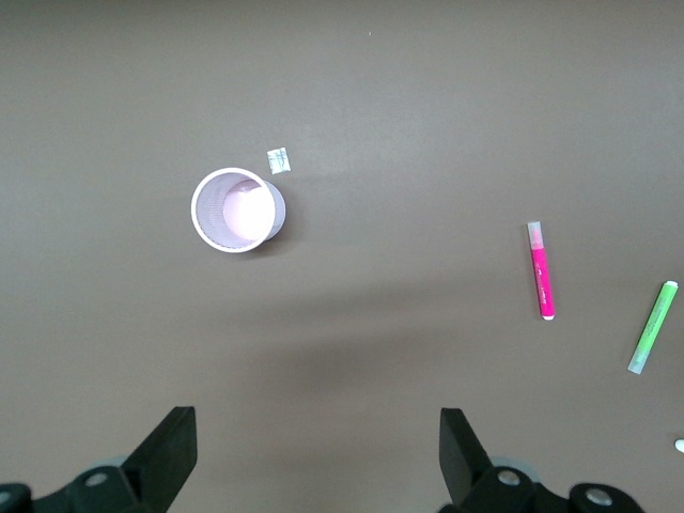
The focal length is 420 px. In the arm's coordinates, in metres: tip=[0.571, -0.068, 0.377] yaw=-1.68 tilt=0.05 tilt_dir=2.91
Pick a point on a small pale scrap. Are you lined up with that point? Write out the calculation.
Small pale scrap: at (279, 160)
Where the gripper would land: (339, 267)
Offset right in the image ~ -0.075 m
Offset up in the image ~ 0.140 m
Image right, in the arm's axes = (cos(yaw), sin(yaw)) = (cos(-1.68), sin(-1.68)) = (-0.109, -0.994)
Image up, in the arm's axes = (-sin(yaw), cos(yaw)) = (0.994, -0.109)
Move = offset right * image right + offset up * image up = -0.075 * (-0.109, -0.994) + 0.140 * (0.994, -0.109) = (0.147, 0.059) m
New position = tip + move = (0.571, -0.068) + (0.147, 0.059) = (0.718, -0.009) m
Length of the move = sqrt(0.147**2 + 0.059**2) = 0.158 m
Lined up (within 0.02 m)? 0.158 >= 0.02, so no
